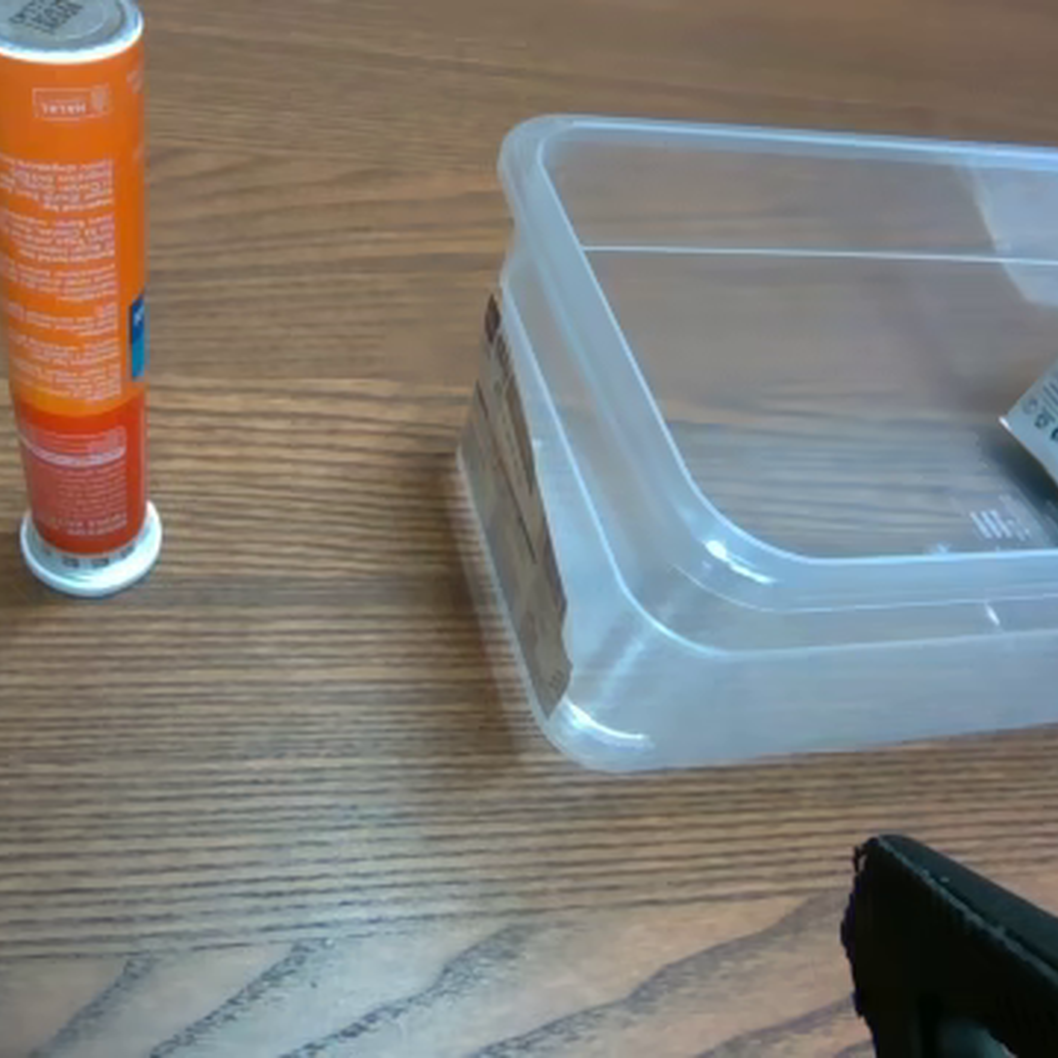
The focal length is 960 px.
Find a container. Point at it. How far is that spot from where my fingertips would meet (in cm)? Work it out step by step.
Where the fingertips would meet: pixel (379, 869), depth: about 9.5 cm
Container: pixel (806, 574), depth: about 15.7 cm
Forward = object depth - fingertip depth = 15.7 - 9.5 = 6.2 cm
Right of the fingertips: about 7.0 cm
Down from the fingertips: about -2.7 cm
Distance = sqrt(forward^2 + right^2 + down^2) = sqrt(6.2^2 + 7.0^2 + (-2.7)^2) = 9.7 cm
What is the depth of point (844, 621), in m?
0.19
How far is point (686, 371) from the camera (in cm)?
29.4
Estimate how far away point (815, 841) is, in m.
0.23
